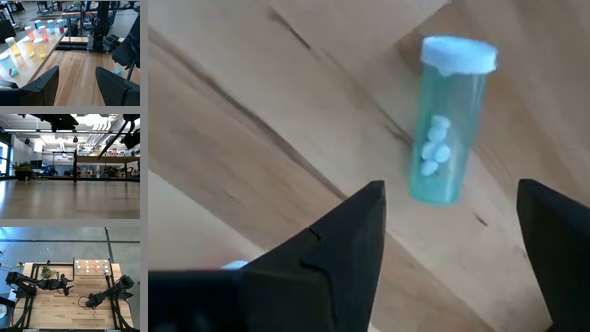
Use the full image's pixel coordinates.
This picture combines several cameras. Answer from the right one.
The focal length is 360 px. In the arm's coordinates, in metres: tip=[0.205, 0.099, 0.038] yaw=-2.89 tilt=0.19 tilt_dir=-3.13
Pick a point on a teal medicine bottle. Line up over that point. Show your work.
Teal medicine bottle: at (447, 127)
Going straight down, the gripper lands at: (428, 136)
Gap right in the picture ≈ 0.007 m
Gap up in the picture ≈ 0.004 m
Picture right, in the arm's axes = (cos(yaw), sin(yaw)) = (cos(-2.89), sin(-2.89)) = (-0.969, -0.249)
Picture up, in the arm's axes = (-sin(yaw), cos(yaw)) = (0.249, -0.969)
Move = gap right · picture right + gap up · picture up = 0.007 · (-0.969, -0.249) + 0.004 · (0.249, -0.969) = (-0.006, -0.006) m
Target = tip + move = (0.205, 0.099) + (-0.006, -0.006) = (0.199, 0.093) m
Distance to move = √((-0.006)² + (-0.006)²) = 0.008 m
Lined up to begin with (within 0.02 m)? 0.008 < 0.02, so yes
